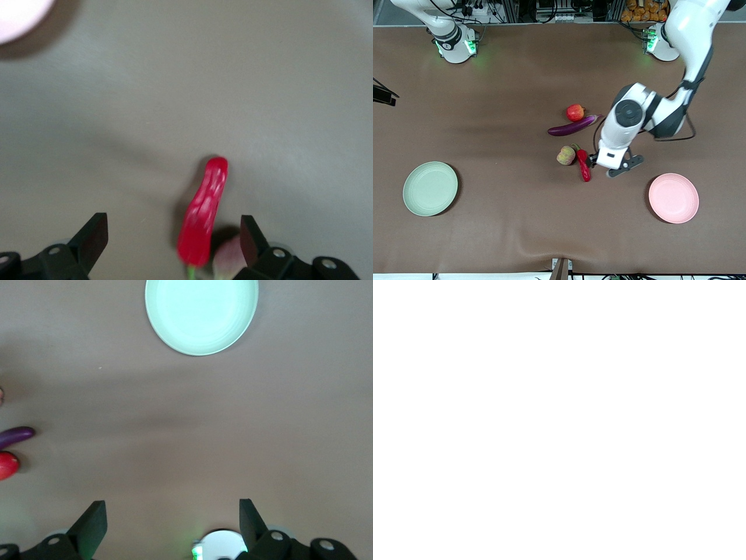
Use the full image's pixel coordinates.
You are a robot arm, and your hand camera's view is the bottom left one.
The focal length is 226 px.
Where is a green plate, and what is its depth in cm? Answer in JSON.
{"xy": [201, 314], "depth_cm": 47.9}
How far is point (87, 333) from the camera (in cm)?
51.0
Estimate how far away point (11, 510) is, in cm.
70.7
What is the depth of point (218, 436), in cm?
57.6
